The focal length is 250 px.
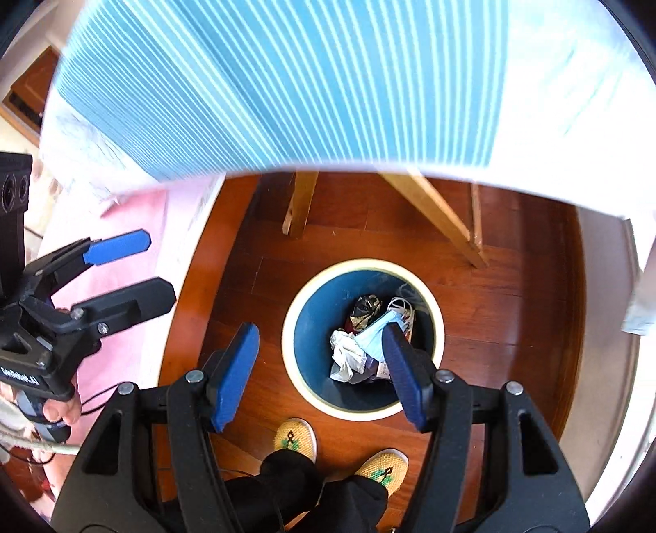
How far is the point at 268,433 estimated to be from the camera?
58.5 cm

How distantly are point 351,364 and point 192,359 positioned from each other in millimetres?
392

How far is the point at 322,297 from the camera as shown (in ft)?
1.349

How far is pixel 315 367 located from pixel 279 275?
0.331 m

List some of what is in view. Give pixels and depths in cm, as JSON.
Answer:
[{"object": "mask", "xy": [369, 338], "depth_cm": 45.6}, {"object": "bin", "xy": [288, 340], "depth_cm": 38.4}]

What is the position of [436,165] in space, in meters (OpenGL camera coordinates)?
(0.045, 0.036, -0.086)

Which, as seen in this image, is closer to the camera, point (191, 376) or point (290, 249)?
point (191, 376)

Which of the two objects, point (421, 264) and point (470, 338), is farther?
point (421, 264)

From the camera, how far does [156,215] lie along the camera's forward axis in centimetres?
39.1

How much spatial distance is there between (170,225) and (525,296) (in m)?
0.820

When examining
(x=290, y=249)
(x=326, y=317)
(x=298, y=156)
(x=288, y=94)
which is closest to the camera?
(x=288, y=94)

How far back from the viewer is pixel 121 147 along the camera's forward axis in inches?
4.62

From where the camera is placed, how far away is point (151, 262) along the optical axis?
1.298 feet

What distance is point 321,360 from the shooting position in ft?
1.532

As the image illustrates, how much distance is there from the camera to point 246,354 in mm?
104

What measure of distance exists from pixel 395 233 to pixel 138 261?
59.2cm

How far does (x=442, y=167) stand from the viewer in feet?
0.283

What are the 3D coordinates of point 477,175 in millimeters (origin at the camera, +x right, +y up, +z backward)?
(62, 33, -83)
